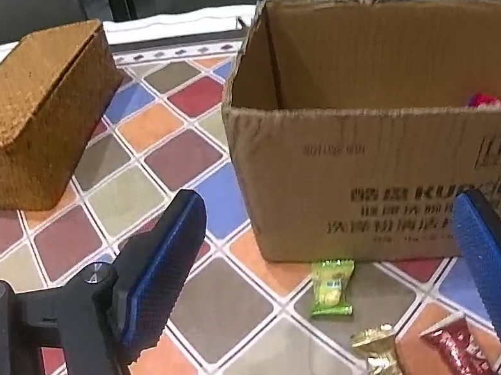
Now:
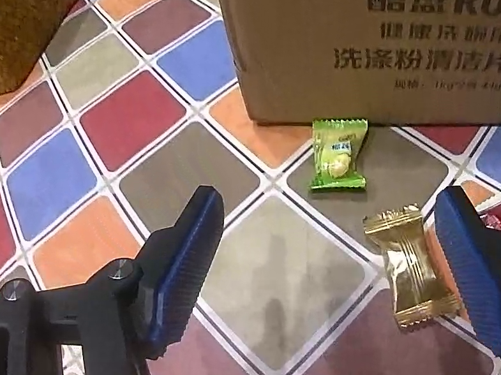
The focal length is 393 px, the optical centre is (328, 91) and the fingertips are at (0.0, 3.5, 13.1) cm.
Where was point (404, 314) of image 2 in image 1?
out of view
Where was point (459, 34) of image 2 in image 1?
[420, 210]
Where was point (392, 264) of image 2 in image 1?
[371, 367]
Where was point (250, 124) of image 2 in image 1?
[263, 262]
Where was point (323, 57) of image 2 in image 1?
[319, 226]
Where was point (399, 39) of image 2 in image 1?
[375, 215]
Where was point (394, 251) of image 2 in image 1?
[373, 358]
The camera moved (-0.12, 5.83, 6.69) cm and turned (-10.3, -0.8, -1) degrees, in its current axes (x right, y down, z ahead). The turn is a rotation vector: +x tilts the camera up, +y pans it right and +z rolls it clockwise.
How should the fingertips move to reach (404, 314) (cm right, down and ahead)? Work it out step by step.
Same point in image 1: out of view, so can't triangulate
Depth ≈ 14.9 cm
Right of the camera ≈ 3.3 cm
Down from the camera ≈ 9.7 cm
Offset = (right, down, depth) - fingertips = (3.3, 9.7, 14.9) - (0.0, 3.5, 13.1) = (3.3, 6.2, 1.8) cm
Between the fingers? no
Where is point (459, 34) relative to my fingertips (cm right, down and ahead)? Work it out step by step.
Same point in image 1: (420, 210)
Lens distortion: too large to triangulate
Depth ≈ 17.3 cm
Right of the camera ≈ 6.1 cm
Down from the camera ≈ -2.6 cm
Offset = (right, down, depth) - fingertips = (6.1, -2.6, 17.3) - (0.0, 3.5, 13.1) = (6.1, -6.1, 4.2) cm
Between the fingers? no
